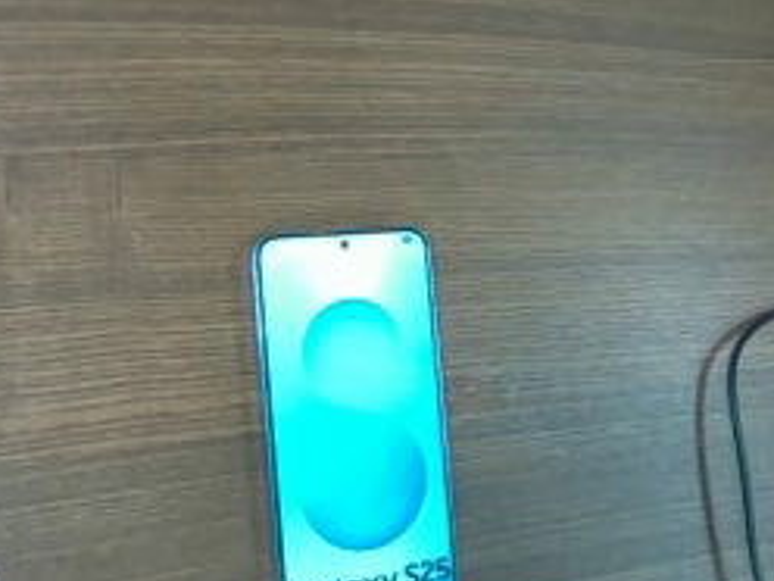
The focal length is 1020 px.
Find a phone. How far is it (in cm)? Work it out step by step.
Position in the image: (344, 301)
Endpoints: (266, 435), (443, 419)
Size in pixels = √((443 − 266)² + (435 − 419)²) = 178 px
Real size ≈ 6.9 cm
Distance = focal length × real size / size in pixels = 1020 × 6.9 / 178 = 39.5 cm
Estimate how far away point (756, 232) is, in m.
0.495
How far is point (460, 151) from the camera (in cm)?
42.5
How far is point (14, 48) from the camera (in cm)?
34.9
